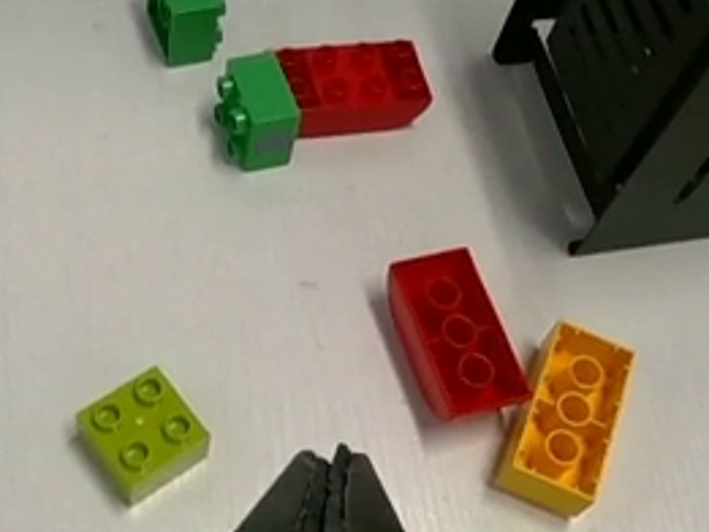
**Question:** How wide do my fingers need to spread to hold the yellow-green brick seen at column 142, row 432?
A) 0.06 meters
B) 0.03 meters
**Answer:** B)

